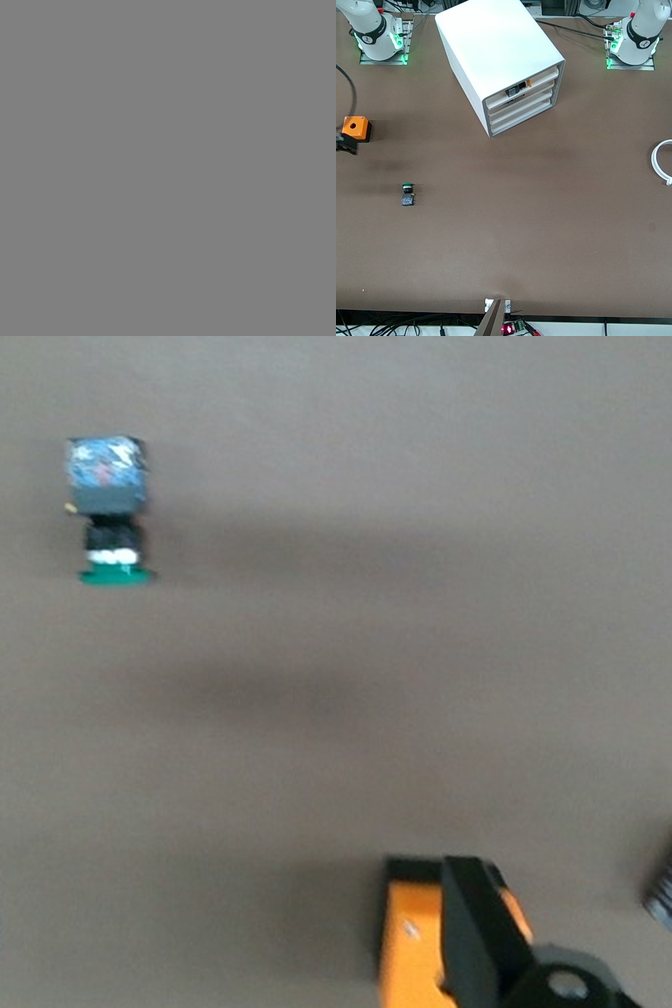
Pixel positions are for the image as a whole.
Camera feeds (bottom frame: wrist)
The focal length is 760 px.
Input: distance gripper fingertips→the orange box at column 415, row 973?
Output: The gap is 31.3 centimeters.
